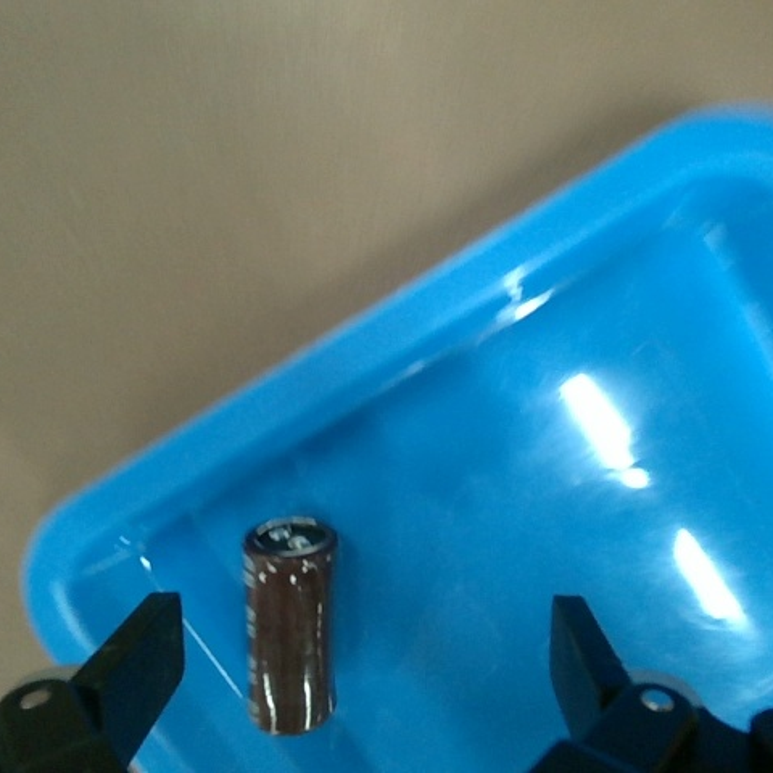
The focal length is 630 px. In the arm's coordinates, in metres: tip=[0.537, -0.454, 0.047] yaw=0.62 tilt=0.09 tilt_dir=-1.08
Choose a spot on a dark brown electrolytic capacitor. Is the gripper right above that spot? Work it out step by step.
Dark brown electrolytic capacitor: pixel (289, 627)
Spot straight below the gripper: (377, 553)
Offset right in the image ≈ -0.025 m
Offset up in the image ≈ -0.009 m
Image right, in the arm's axes = (cos(yaw), sin(yaw)) = (cos(0.62), sin(0.62)) = (0.814, 0.581)
Image up, in the arm's axes = (-sin(yaw), cos(yaw)) = (-0.581, 0.814)
Move = offset right × image right + offset up × image up = -0.025 × (0.814, 0.581) + (-0.009) × (-0.581, 0.814) = (-0.015, -0.022) m
Goal = tip + move = (0.537, -0.454) + (-0.015, -0.022) = (0.522, -0.476) m
Distance to move = √((-0.015)² + (-0.022)²) = 0.027 m
Lined up (within 0.02 m)? 0.027 ≥ 0.02, so no
